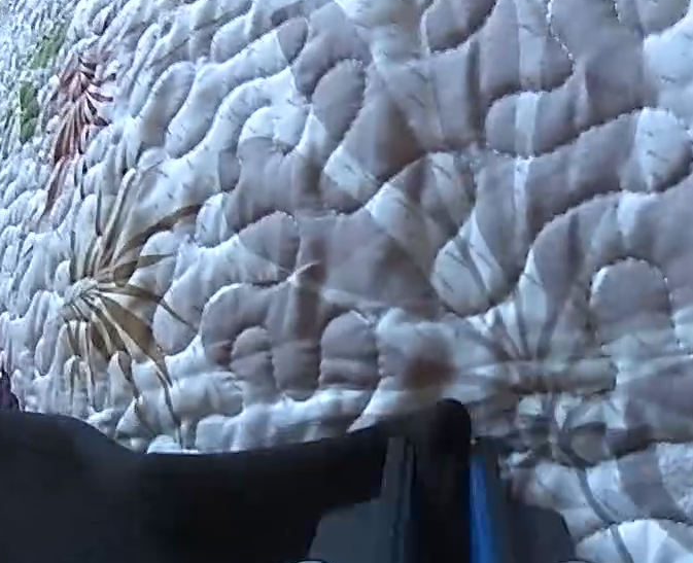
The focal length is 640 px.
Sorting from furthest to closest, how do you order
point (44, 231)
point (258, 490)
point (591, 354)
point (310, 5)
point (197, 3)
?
point (44, 231) > point (197, 3) > point (310, 5) > point (258, 490) > point (591, 354)

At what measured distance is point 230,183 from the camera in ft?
0.630

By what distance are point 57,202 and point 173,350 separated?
134 mm

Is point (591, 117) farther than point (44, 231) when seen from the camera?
No

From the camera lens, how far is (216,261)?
0.190 metres

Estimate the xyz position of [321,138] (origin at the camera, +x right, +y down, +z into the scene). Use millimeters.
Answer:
(-7, -39, 169)

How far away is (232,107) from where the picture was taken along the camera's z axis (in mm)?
198

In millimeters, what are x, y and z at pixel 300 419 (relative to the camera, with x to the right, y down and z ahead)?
(-12, 35, 160)

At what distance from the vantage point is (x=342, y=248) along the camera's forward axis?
158 millimetres

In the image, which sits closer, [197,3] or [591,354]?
[591,354]

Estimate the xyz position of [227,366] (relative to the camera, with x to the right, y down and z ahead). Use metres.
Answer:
(-0.035, 0.024, 0.180)

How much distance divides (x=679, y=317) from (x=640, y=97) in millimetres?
46

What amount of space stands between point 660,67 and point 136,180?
18.5 centimetres

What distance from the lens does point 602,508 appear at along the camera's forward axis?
10.8 cm

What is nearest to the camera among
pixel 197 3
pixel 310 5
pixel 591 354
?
pixel 591 354

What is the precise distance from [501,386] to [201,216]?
115mm

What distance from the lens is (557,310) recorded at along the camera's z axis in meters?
0.121

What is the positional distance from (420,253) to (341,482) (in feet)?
0.185

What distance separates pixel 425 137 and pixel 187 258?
0.299 feet

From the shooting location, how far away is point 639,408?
0.107 m

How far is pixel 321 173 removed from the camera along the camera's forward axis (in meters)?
0.167

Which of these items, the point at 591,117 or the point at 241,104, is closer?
the point at 591,117

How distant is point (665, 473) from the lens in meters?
0.101
